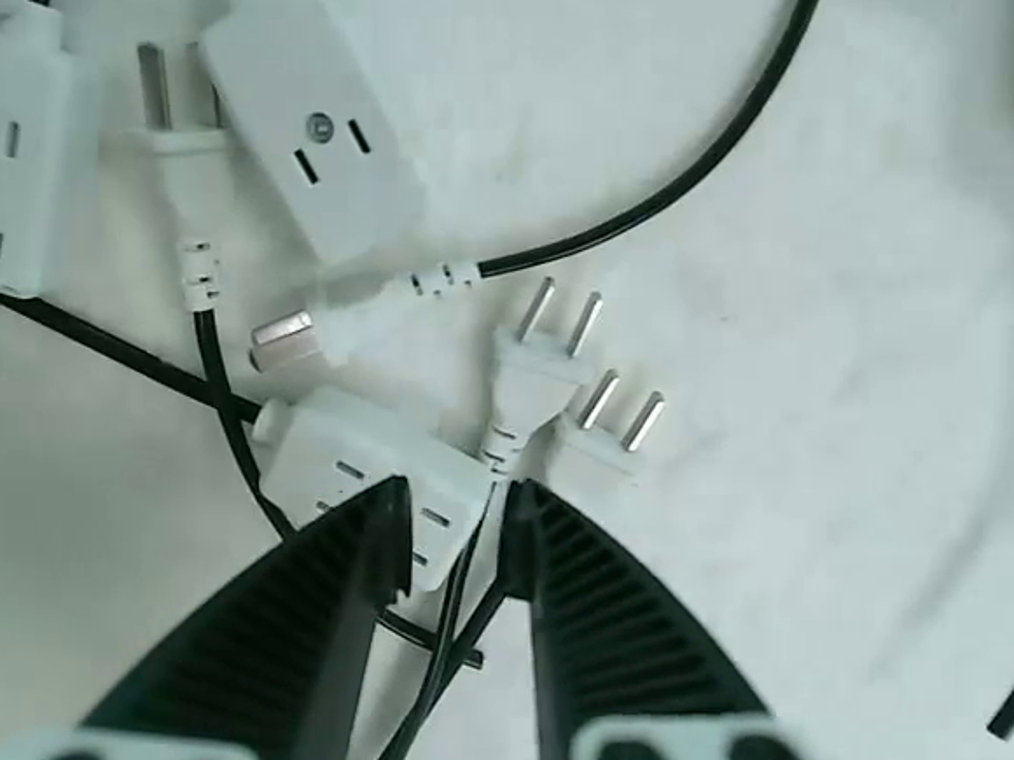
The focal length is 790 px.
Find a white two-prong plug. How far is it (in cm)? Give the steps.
Location: (193, 156)
Edges: (159, 180), (229, 166)
Span in pixels = √((229 - 159)² + (180 - 166)²) = 71 px
True span ≈ 1.5 cm
Distance from the camera = focal length · true span / span in pixels = 790 · 1.5 / 71 = 16.7 cm
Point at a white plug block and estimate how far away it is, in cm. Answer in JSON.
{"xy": [2, 173], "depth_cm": 15.6}
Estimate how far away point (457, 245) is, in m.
0.18
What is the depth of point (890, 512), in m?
0.20
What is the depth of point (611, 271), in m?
0.18
